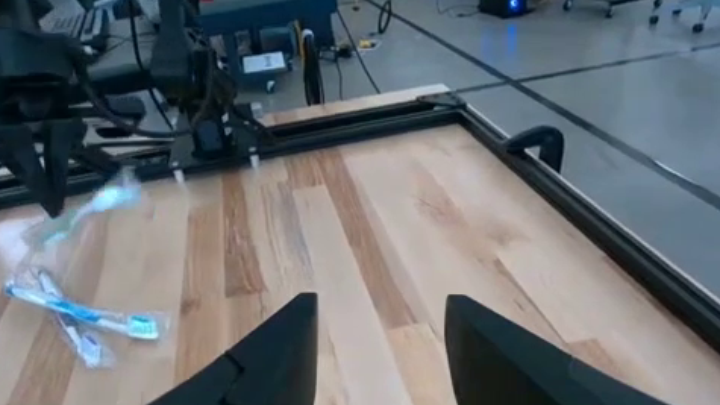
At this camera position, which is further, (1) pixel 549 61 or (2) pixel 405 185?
(1) pixel 549 61

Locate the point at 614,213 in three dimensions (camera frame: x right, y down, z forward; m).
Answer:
(0.994, 0.045, 1.969)

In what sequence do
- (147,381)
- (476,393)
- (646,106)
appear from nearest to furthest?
(476,393) → (147,381) → (646,106)

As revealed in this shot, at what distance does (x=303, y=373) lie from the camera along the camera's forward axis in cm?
8.3

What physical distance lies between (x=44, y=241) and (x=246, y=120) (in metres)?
0.30

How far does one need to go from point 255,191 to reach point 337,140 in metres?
0.16

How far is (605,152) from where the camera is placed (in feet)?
7.81

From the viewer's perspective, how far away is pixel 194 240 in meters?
0.54

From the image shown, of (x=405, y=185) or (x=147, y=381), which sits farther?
(x=405, y=185)

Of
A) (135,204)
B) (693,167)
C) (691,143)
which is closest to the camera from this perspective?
(135,204)

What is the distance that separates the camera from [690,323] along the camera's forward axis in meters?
0.39

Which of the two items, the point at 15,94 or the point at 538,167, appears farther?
the point at 538,167

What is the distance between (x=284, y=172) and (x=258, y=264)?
20.0cm

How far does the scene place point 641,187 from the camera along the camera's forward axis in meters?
2.10

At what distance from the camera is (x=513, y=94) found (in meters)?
3.09

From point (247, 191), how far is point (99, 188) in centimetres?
21.7

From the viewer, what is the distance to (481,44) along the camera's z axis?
4001 millimetres

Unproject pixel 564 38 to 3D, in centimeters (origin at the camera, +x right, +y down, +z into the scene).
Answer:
(158.4, -126.6, 396.3)

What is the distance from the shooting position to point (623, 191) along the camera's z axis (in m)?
2.09

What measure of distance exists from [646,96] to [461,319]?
10.854ft

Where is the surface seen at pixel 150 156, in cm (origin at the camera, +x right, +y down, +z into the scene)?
(-30.3, -6.5, 70.0)

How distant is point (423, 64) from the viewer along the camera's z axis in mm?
3720

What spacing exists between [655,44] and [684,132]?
1488 millimetres
